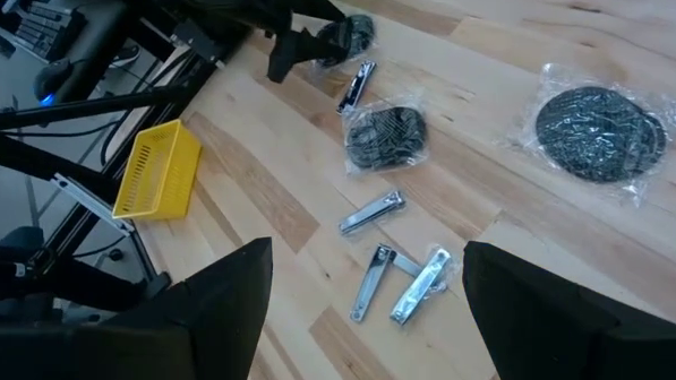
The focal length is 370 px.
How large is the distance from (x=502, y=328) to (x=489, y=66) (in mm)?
373

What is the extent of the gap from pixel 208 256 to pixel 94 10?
81.7 centimetres

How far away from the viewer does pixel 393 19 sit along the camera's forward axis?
0.488m

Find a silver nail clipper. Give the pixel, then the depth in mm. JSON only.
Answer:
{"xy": [356, 84], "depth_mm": 467}

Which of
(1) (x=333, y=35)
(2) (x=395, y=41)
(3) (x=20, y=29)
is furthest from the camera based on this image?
(3) (x=20, y=29)

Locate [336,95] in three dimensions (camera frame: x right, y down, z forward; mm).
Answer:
(-2, -127, 491)

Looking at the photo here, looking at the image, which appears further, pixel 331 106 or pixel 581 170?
pixel 331 106

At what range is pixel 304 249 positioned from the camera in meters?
0.429

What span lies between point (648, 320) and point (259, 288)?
7.8 cm

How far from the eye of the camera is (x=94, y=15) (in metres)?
0.906

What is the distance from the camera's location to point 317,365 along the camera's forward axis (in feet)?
1.213

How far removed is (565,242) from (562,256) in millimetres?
12

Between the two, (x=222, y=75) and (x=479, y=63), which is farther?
(x=222, y=75)

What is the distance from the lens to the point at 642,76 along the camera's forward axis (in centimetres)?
31.8

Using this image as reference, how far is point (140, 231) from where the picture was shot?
603mm

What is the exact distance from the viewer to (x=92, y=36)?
863mm

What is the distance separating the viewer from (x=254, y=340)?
0.088 metres

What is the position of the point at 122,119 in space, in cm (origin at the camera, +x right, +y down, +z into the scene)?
(-44.8, -14.7, 75.1)
